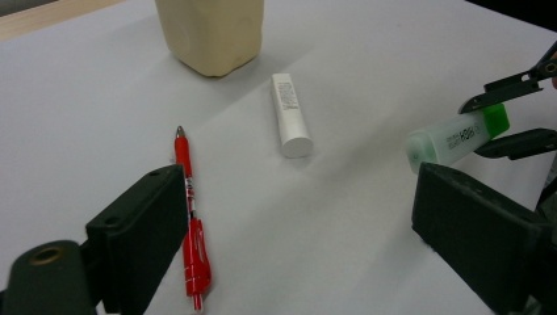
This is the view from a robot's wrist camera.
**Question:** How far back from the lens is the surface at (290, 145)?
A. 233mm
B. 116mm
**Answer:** A.

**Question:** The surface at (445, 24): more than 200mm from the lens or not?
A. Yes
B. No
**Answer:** A.

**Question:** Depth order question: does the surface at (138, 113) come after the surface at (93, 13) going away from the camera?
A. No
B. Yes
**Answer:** A.

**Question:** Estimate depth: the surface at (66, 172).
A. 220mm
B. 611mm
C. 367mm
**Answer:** A.

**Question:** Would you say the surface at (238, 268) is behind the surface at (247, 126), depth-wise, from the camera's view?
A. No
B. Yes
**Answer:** A.

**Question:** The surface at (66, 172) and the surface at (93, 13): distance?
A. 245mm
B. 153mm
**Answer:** A.

